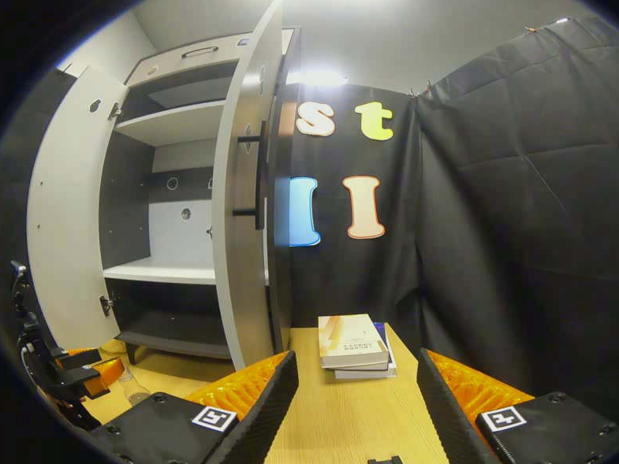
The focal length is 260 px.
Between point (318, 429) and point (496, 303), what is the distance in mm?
726

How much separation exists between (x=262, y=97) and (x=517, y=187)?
0.760 m

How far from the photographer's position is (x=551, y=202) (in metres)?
0.443

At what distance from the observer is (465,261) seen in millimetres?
815

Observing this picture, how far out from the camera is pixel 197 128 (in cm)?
66.8

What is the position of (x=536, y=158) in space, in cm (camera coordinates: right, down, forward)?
(65.3, -27.3, 48.0)

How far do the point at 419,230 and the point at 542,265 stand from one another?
2.091 feet

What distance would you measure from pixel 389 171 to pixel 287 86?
0.770 metres

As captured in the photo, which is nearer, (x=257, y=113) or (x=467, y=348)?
(x=257, y=113)

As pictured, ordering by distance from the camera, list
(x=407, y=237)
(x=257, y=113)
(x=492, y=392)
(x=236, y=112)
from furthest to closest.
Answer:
1. (x=407, y=237)
2. (x=257, y=113)
3. (x=236, y=112)
4. (x=492, y=392)

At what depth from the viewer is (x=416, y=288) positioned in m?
1.051

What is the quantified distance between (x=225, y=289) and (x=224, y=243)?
0.189 feet

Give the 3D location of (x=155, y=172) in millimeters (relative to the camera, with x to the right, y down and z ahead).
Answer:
(-585, -258, 782)

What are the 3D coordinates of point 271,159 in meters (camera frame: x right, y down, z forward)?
(-0.080, -0.165, 0.483)

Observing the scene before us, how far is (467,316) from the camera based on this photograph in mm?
766

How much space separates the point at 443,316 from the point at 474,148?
806 mm

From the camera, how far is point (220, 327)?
65.1 centimetres

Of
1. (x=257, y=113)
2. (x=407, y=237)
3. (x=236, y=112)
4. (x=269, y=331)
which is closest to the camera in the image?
(x=236, y=112)

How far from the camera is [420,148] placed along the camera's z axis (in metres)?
1.120

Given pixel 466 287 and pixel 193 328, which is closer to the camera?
pixel 193 328

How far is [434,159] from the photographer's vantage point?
1.022 meters

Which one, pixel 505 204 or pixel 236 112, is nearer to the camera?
pixel 236 112

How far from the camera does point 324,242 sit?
1009 millimetres
